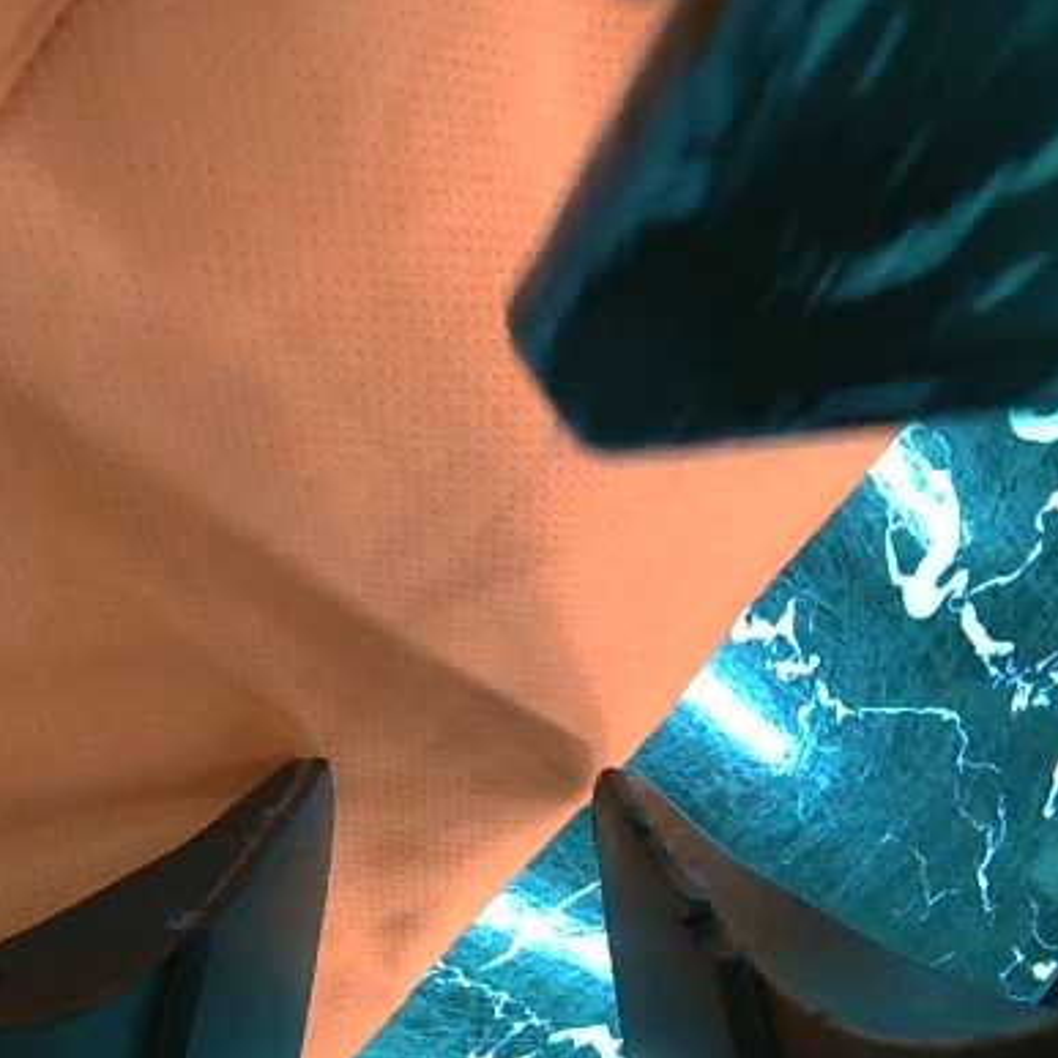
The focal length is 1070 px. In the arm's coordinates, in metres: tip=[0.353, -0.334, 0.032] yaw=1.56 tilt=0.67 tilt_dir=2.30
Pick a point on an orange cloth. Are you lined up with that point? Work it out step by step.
Orange cloth: pixel (77, 446)
Spot straight below the gripper: (452, 786)
Error right in the image: about -0.044 m
Error up in the image: about 0.053 m
Image right, in the arm's axes = (cos(yaw), sin(yaw)) = (cos(1.56), sin(1.56)) = (0.011, 1.000)
Image up, in the arm's axes = (-sin(yaw), cos(yaw)) = (-1.000, 0.011)
Move = error right * image right + error up * image up = -0.044 * (0.011, 1.000) + 0.053 * (-1.000, 0.011) = (-0.053, -0.043) m
Target = tip + move = (0.353, -0.334) + (-0.053, -0.043) = (0.300, -0.377) m
Length of the move = sqrt((-0.053)^2 + (-0.043)^2) = 0.068 m
Lined up (within 0.02 m)? 0.068 >= 0.02, so no
